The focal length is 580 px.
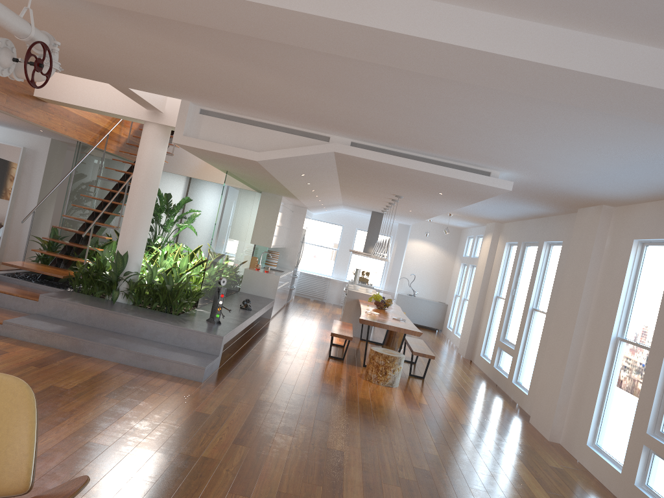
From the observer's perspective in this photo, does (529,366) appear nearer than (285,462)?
No

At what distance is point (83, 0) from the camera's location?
3.38 metres

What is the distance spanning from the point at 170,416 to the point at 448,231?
313 inches

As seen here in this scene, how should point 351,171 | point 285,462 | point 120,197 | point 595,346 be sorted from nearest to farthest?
1. point 285,462
2. point 595,346
3. point 351,171
4. point 120,197

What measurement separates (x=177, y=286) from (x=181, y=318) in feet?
1.32

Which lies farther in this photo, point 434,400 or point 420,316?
point 420,316

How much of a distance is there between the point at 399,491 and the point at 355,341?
6140 millimetres

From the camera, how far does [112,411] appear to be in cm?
442

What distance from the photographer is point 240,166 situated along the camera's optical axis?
6.67 meters

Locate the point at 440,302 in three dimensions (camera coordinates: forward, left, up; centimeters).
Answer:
(1482, -280, -138)

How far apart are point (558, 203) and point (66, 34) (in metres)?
5.56

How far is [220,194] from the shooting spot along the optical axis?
11302 mm

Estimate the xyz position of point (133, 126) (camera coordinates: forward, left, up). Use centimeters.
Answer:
(1004, 346, 214)

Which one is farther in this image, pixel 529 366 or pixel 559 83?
pixel 529 366

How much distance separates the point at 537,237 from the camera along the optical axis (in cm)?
882

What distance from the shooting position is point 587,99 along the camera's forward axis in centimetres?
290

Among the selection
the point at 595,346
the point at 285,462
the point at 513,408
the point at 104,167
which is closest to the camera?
the point at 285,462

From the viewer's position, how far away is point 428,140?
508 centimetres

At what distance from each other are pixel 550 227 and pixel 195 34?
6324 mm

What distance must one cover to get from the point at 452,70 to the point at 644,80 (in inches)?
34.3

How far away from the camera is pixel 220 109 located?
5.86 meters

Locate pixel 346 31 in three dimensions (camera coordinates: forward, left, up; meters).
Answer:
(2.71, -0.07, 1.03)

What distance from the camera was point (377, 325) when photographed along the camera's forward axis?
7863mm
